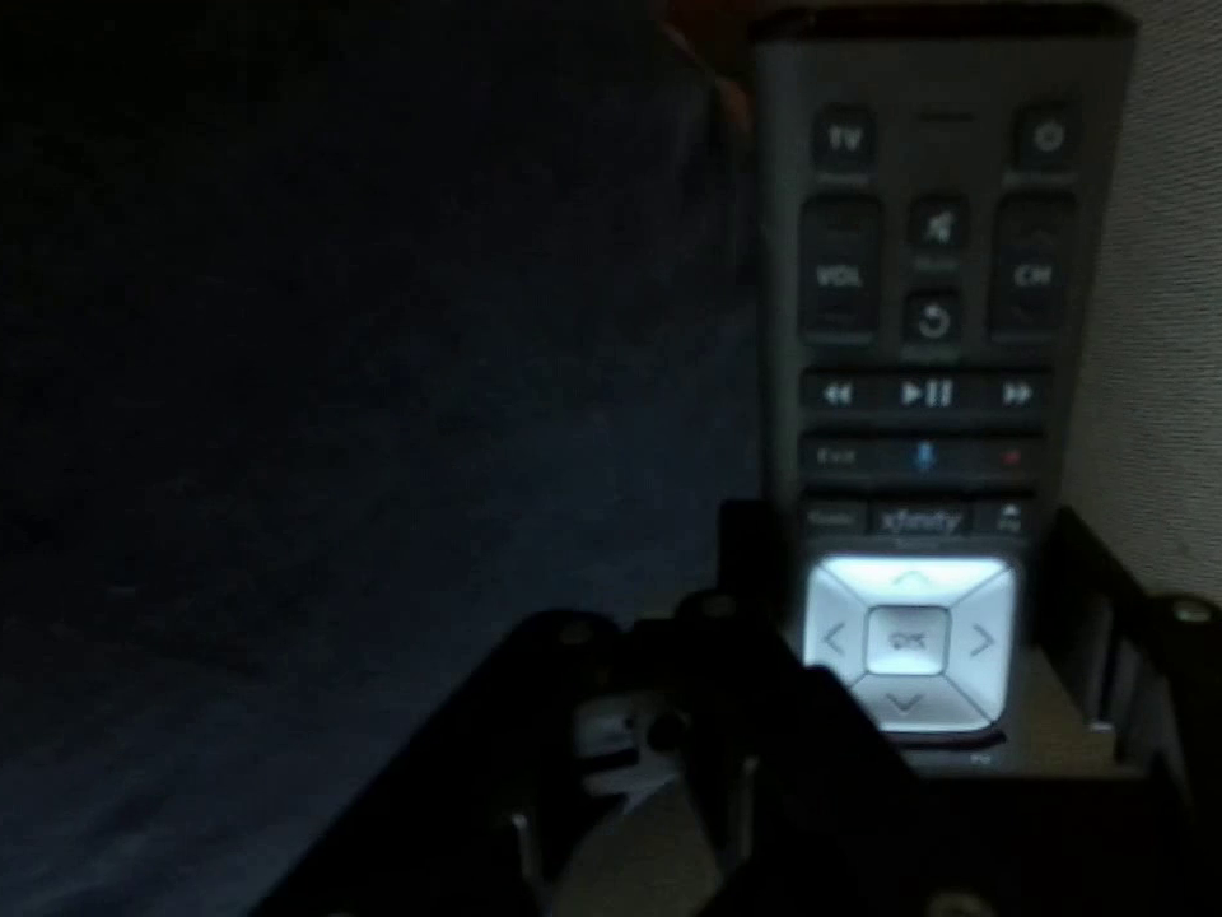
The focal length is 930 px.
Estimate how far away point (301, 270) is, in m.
0.191
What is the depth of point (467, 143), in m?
0.200
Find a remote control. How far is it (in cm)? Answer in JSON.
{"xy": [938, 110], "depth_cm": 11.8}
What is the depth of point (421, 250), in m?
0.201
